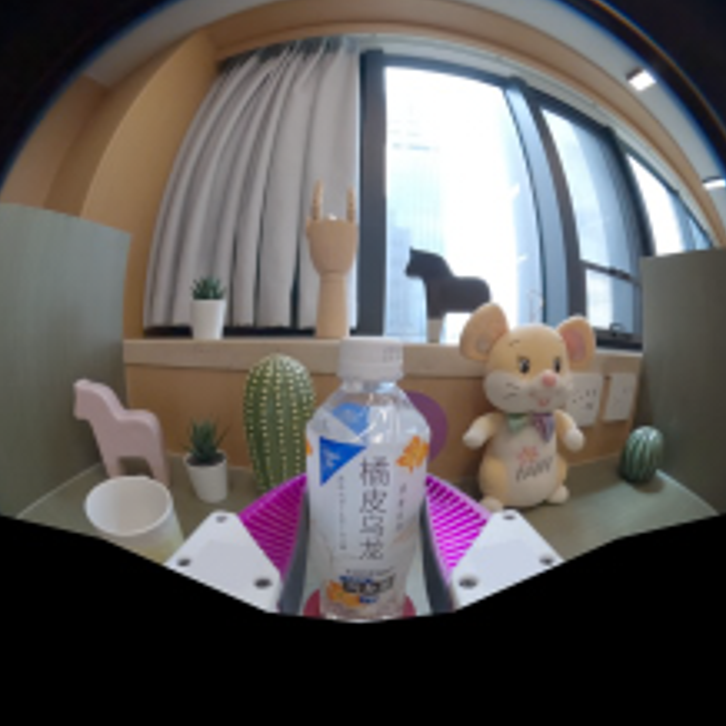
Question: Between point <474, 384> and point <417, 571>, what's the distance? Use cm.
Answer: Around 25.2 cm.

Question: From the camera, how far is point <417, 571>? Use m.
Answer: Around 0.222 m.

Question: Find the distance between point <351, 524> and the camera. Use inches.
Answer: Around 4.4 in.

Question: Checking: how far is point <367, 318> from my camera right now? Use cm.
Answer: Around 85.0 cm.

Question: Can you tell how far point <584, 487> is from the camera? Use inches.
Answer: Around 12.3 in.

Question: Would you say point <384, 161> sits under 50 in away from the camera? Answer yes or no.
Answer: Yes.

